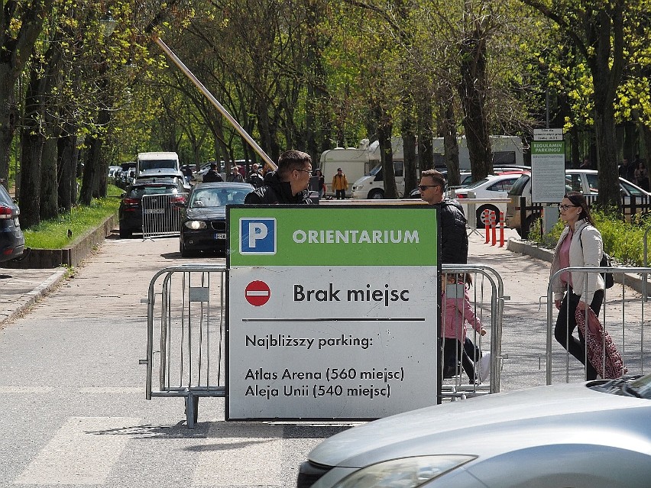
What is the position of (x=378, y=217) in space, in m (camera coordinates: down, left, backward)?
(-0.17, -0.34, -6.83)

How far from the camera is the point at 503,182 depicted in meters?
30.1

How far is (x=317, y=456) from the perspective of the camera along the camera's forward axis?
4039mm

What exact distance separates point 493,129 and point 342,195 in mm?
13605

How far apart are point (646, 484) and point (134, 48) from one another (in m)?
24.7

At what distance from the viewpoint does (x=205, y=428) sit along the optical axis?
7.20 m

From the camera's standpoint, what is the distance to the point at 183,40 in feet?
155

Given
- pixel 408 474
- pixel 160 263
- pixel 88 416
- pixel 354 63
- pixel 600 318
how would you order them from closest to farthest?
pixel 408 474
pixel 88 416
pixel 600 318
pixel 160 263
pixel 354 63

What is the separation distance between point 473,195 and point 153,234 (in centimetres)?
896

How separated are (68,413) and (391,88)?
81.7 ft

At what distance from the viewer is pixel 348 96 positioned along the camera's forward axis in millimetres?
38094

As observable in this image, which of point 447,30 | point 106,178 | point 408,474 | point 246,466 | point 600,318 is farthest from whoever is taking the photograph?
point 106,178

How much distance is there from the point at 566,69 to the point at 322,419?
22.4 m

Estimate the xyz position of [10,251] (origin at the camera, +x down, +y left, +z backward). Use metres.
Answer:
(0.12, 4.90, -16.70)

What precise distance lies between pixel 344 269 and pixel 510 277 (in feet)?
37.9

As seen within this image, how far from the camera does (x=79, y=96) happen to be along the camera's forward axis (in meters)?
26.5

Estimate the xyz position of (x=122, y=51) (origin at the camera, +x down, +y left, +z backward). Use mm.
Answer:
(-4825, 5083, -26906)

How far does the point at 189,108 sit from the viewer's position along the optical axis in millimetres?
73625

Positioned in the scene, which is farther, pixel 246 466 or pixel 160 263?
pixel 160 263

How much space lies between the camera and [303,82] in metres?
45.2

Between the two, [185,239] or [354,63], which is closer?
[185,239]

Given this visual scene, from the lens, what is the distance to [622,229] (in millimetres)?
18844

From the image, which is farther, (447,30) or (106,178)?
(106,178)
